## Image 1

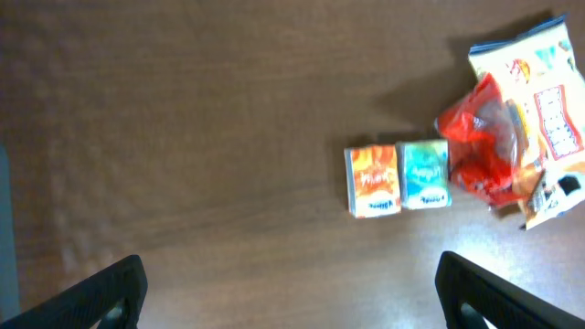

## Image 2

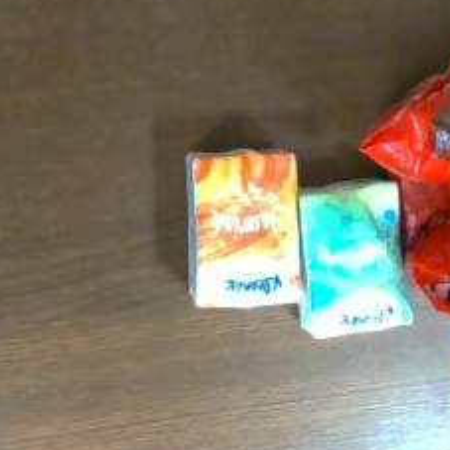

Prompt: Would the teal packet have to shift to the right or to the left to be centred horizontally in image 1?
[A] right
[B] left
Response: B

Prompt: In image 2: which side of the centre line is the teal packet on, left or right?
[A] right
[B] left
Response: A

